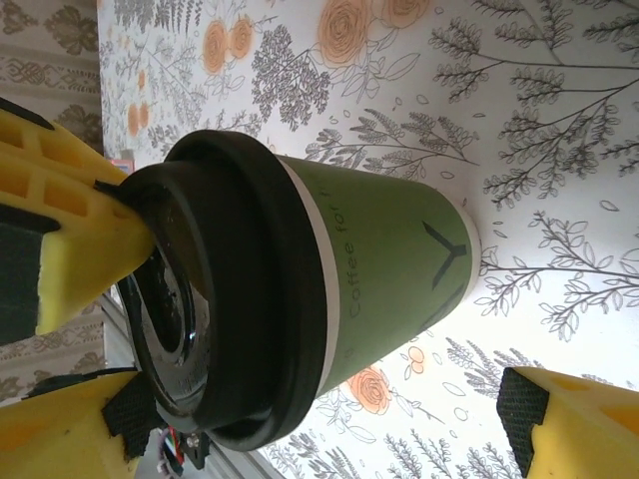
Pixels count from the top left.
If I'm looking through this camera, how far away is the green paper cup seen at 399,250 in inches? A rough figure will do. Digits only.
4

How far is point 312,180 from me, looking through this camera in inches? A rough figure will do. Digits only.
4

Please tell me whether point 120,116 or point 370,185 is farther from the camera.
point 120,116

